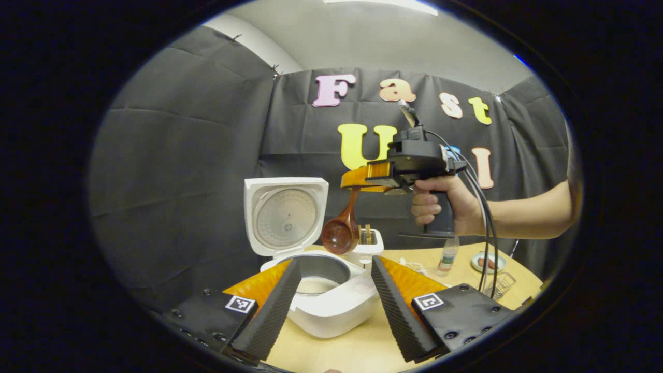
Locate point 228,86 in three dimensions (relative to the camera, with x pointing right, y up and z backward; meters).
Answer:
(-0.607, 0.679, -0.633)

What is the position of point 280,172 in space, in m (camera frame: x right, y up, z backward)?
(-0.326, 0.121, -1.006)

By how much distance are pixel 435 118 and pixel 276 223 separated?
44.74 inches

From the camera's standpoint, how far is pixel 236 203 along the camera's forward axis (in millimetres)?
829

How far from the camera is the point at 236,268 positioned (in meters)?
0.764

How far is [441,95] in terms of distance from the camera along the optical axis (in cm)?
81.9

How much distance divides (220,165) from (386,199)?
3.100ft

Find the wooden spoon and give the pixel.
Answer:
[342,233]

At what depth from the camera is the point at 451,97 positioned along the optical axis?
802 millimetres

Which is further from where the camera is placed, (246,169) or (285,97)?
(285,97)

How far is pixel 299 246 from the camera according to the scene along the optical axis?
0.527m

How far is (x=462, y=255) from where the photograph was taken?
0.628 meters

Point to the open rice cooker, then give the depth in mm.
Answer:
(331,306), 238 mm

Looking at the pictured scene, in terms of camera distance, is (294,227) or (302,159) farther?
(302,159)

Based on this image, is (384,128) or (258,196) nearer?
(258,196)

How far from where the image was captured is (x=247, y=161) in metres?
0.892

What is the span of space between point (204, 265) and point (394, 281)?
36.44 inches

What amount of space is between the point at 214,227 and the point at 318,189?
0.636 metres

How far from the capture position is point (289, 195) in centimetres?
43.8
